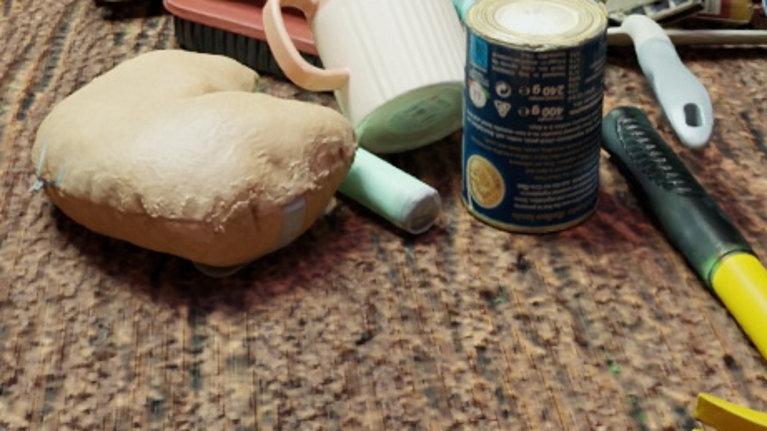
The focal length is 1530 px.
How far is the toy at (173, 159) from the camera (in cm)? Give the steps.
Edge pixels: (50, 109), (332, 205)
Physical span ≈ 15.8 cm
Span in the image = sqrt((332 - 50)^2 + (205 - 109)^2) = 298 px
Distance = focal length * physical span / span in the image = 1530 * 15.8 / 298 = 81.1 cm
